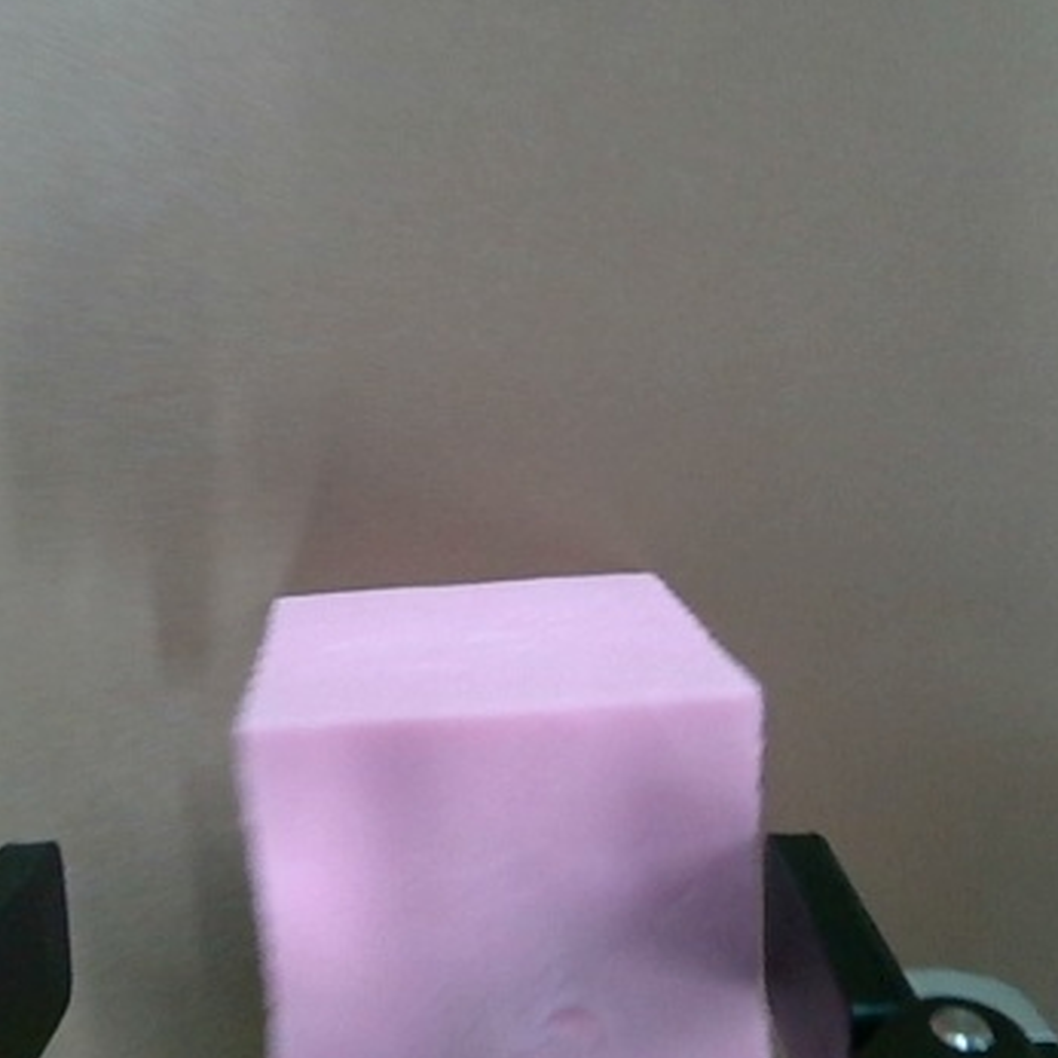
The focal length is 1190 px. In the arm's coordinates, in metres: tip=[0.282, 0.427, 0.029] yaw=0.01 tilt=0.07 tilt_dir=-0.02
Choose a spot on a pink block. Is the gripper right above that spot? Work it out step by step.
Pink block: at (503, 775)
Going straight down, the gripper lands at: (415, 857)
Error right in the picture ≈ 0.010 m
Error up in the picture ≈ 0.022 m
Picture right, in the arm's axes = (cos(yaw), sin(yaw)) = (cos(0.01), sin(0.01)) = (1.000, 0.010)
Picture up, in the arm's axes = (-sin(yaw), cos(yaw)) = (-0.010, 1.000)
Move = error right × picture right + error up × picture up = 0.010 × (1.000, 0.010) + 0.022 × (-0.010, 1.000) = (0.010, 0.022) m
Target = tip + move = (0.282, 0.427) + (0.010, 0.022) = (0.292, 0.449) m
Length of the move = √(0.010² + 0.022²) = 0.024 m
Lined up (within 0.02 m)? 0.024 ≥ 0.02, so no
